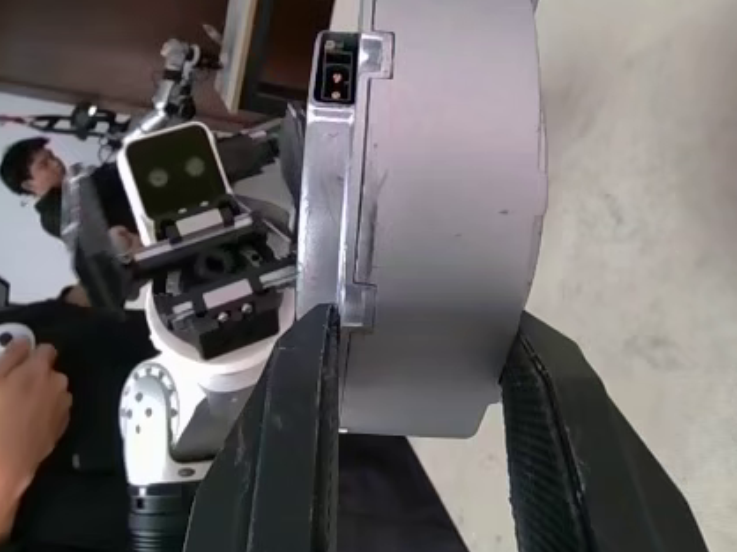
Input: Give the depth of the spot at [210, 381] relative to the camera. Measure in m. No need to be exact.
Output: Around 0.29 m.
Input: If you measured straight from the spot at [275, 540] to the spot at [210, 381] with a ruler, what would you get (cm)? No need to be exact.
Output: Around 23 cm.
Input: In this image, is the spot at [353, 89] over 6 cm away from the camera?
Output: Yes.
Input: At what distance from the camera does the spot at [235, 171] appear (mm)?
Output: Around 299 mm.
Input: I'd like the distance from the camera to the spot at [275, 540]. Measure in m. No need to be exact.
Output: Around 0.06 m.
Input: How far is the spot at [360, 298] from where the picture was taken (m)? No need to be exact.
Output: Around 0.09 m.
